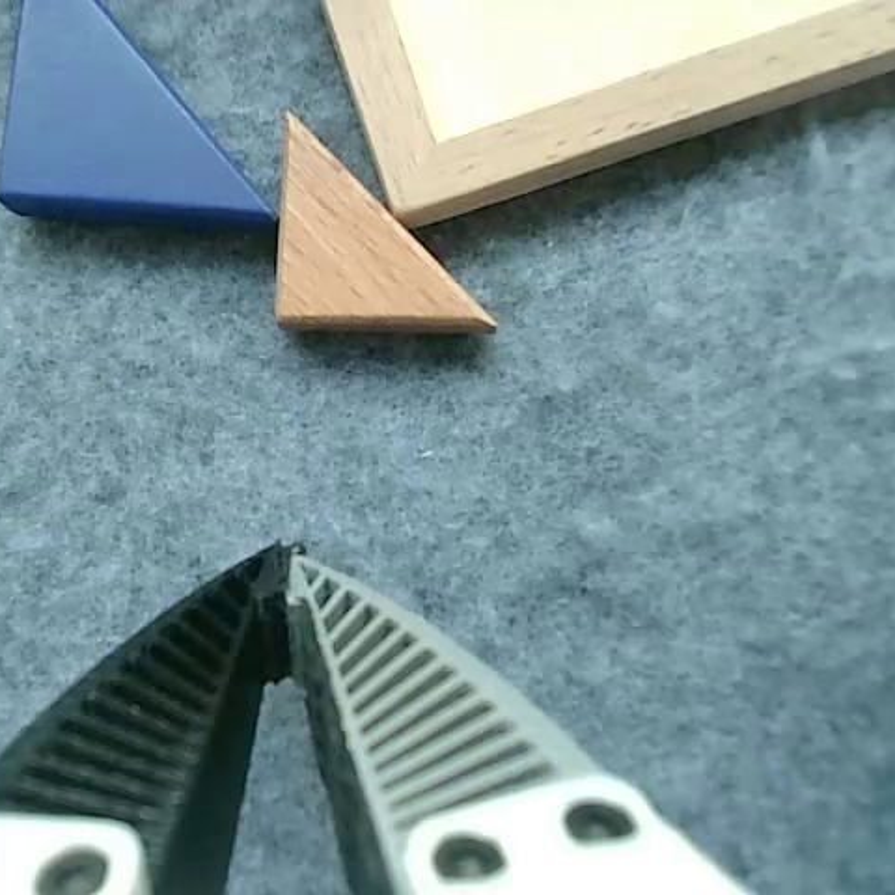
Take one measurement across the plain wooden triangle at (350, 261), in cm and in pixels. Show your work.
True size: about 2.3 cm
Edges: (285, 325), (394, 218)
Size in pixels = sqrt((394 - 285)^2 + (325 - 218)^2) = 153 px
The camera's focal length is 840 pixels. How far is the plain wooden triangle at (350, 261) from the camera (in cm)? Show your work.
Distance from the camera = focal length * true size / size in pixels = 840 * 2.3 / 153 = 12.6 cm
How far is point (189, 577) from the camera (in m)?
0.139
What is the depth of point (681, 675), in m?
0.127
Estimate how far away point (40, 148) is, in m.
0.138
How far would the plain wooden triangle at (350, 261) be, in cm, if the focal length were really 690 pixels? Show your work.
Distance from the camera = focal length * true size / size in pixels = 690 * 2.3 / 153 = 10.4 cm
